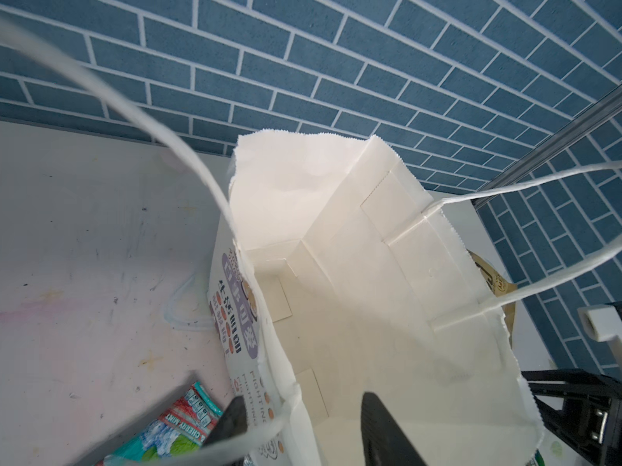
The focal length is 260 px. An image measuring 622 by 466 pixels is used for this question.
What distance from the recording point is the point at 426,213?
198 mm

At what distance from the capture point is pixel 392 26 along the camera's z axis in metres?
0.402

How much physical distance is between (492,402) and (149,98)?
0.538 metres

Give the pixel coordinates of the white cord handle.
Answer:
[165,133]

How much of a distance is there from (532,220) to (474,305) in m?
0.733

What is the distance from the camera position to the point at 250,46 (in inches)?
15.18

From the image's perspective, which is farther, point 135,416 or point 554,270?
point 554,270

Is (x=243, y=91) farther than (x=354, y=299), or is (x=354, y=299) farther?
(x=243, y=91)

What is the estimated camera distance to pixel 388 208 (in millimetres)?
218

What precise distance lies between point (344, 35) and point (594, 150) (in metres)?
0.666

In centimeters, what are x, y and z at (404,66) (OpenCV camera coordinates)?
(15.2, -25.3, 45.5)

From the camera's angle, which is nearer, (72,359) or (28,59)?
(72,359)

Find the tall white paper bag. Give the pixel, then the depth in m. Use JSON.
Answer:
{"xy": [363, 282], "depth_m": 0.260}

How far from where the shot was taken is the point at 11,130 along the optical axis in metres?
0.374

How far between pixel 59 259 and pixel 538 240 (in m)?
0.998

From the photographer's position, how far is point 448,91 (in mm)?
512

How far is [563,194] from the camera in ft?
2.217

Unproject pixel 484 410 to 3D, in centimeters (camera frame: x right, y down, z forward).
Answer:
(11.9, 11.4, 17.3)

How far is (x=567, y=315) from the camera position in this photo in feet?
2.109
